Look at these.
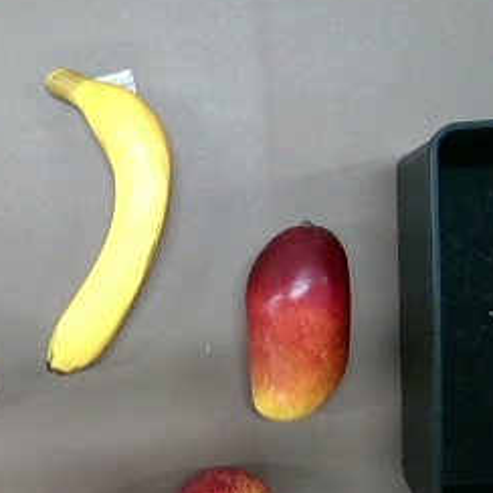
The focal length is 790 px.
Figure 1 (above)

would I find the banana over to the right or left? Left
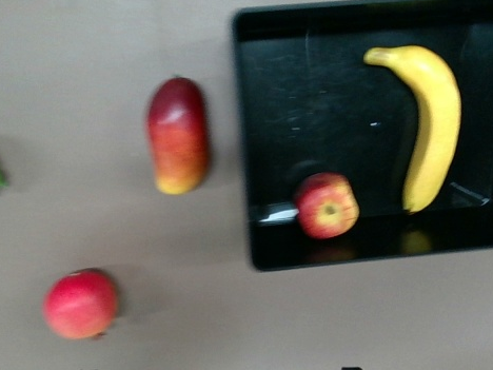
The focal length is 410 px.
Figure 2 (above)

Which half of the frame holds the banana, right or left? Right
